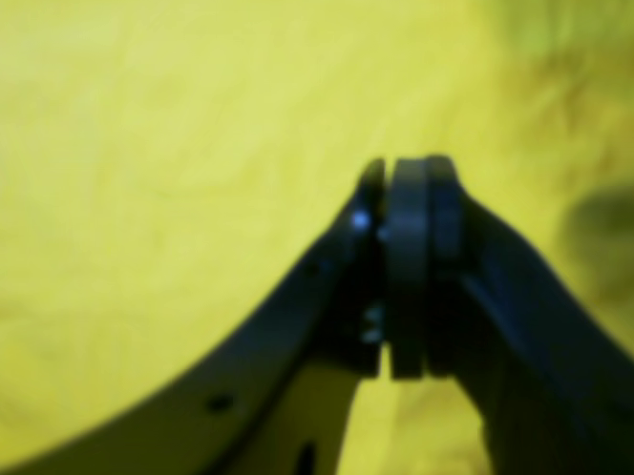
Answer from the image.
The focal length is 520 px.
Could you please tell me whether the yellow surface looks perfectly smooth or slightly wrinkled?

Slightly wrinkled

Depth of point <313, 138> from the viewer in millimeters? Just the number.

209

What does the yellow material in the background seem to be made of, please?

Fabric, it seems

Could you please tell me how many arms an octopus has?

Eight

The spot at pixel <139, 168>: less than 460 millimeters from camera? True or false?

true

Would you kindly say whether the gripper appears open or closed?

Closed

